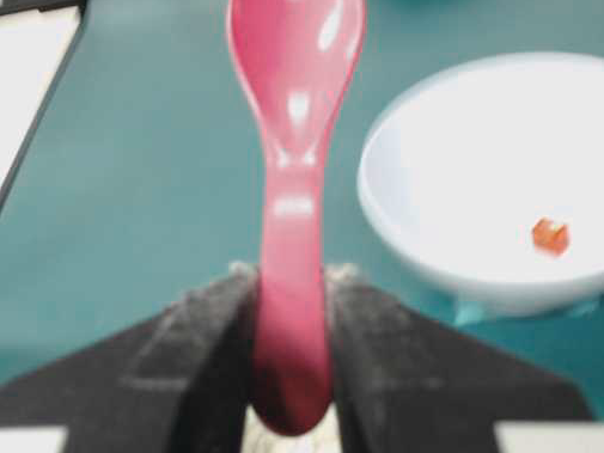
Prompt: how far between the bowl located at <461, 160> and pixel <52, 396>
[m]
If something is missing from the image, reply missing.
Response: distance from the bowl located at <461, 160> to pixel <52, 396> is roughly 0.364 metres

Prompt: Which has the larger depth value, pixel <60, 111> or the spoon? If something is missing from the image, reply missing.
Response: Comparing the spoon and pixel <60, 111>, the more distant object is pixel <60, 111>.

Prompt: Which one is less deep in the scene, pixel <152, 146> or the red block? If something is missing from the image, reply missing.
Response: From the camera's viewpoint, the closer of pixel <152, 146> and the red block is the red block.

